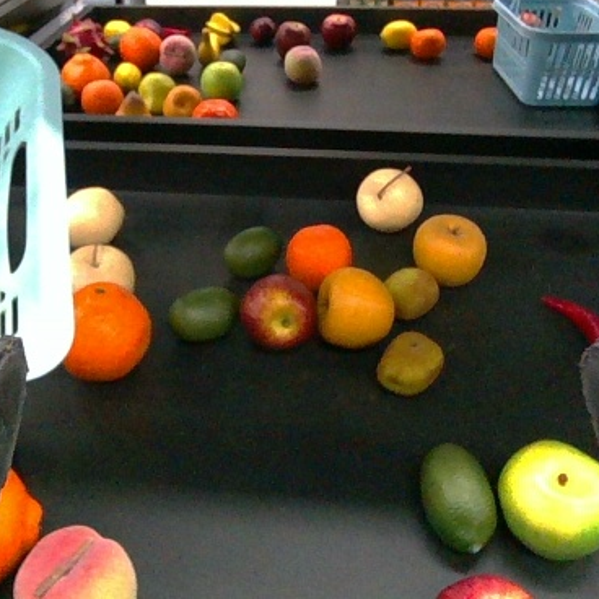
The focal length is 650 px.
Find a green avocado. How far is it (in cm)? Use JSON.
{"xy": [458, 498], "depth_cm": 50.4}
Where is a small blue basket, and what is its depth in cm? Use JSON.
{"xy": [559, 46], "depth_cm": 126.7}
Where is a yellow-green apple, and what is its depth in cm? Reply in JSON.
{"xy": [555, 498], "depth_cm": 48.9}
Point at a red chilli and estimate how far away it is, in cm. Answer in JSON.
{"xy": [580, 321], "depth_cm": 72.0}
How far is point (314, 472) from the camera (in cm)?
57.5
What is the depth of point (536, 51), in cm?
127.3
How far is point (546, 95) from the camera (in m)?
1.322
